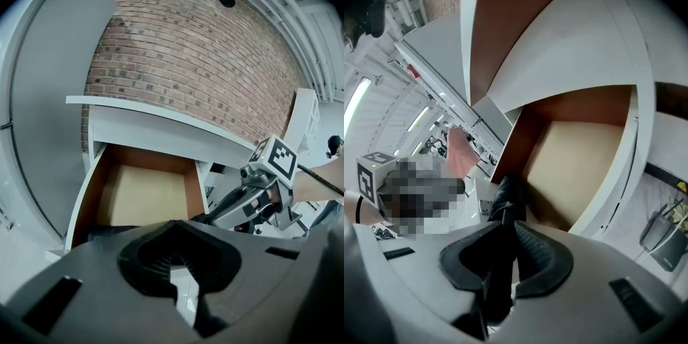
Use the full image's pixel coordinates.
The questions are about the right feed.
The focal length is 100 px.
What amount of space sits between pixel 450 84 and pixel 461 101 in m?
0.121

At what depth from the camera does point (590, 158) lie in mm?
185

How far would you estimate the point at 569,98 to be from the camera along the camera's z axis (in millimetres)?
160

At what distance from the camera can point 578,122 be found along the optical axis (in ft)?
0.740

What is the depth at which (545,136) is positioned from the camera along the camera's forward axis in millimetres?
321

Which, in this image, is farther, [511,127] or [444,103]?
[444,103]

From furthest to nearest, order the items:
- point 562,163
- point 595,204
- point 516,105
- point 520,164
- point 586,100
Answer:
point 520,164 → point 562,163 → point 516,105 → point 586,100 → point 595,204

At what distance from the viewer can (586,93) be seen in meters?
0.123

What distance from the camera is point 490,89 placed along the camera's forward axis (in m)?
0.199

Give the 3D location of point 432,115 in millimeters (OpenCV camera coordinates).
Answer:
(-3299, -2275, 3030)

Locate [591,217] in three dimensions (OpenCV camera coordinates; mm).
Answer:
(75, 45, 83)

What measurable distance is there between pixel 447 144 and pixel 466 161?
1.118 ft

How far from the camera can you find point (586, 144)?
0.197m

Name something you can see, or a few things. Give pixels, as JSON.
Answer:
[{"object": "router", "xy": [665, 238]}, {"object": "black folded umbrella", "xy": [506, 200]}]

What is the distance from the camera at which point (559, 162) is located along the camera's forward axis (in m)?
0.254

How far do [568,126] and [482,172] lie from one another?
5.312 ft

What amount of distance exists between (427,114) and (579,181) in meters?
5.066

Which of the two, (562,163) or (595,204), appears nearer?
(595,204)
